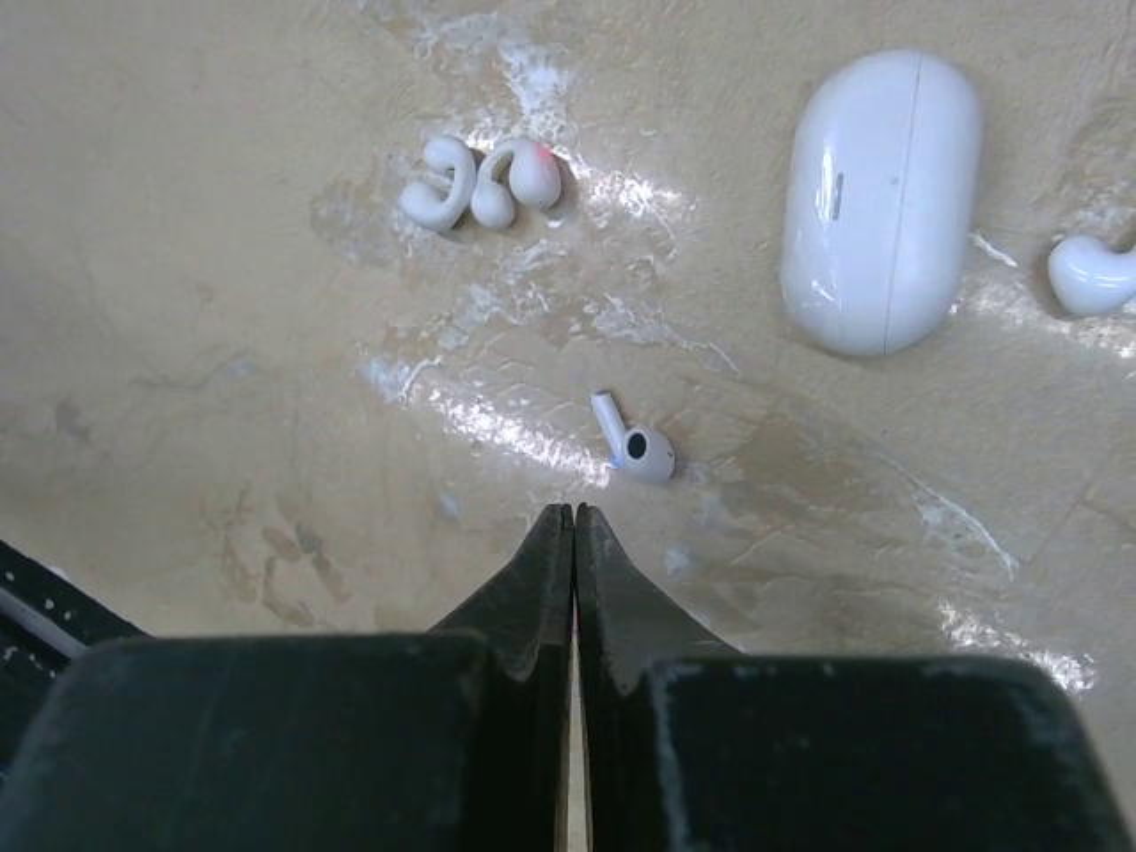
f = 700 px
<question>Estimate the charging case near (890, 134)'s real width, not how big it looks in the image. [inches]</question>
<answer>1.5 inches</answer>
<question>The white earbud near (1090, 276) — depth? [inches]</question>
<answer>5.8 inches</answer>
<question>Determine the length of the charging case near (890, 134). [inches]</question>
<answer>2.6 inches</answer>
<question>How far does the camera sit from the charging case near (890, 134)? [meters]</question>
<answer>0.148 meters</answer>
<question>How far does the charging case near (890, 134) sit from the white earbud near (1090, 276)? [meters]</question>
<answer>0.053 meters</answer>
